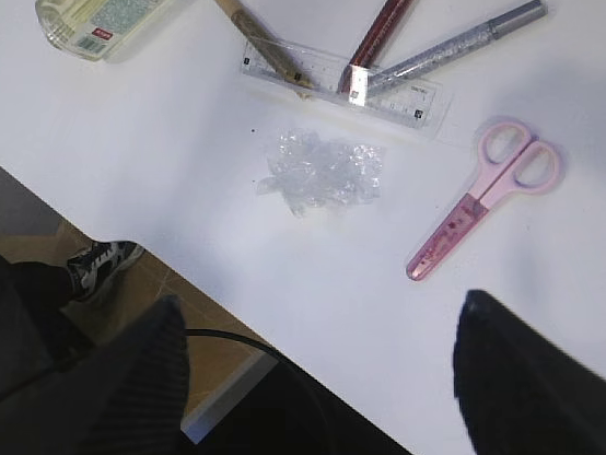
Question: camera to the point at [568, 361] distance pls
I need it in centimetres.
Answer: Estimated at 8.9 centimeters.

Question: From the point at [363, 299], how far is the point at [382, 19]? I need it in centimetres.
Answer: Straight line: 20.0 centimeters.

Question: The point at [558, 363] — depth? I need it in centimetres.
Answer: Its depth is about 8.7 centimeters.

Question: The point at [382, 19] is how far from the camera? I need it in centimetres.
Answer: Roughly 37.3 centimeters from the viewpoint.

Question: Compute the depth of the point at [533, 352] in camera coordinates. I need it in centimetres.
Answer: It's roughly 9.0 centimeters from the lens.

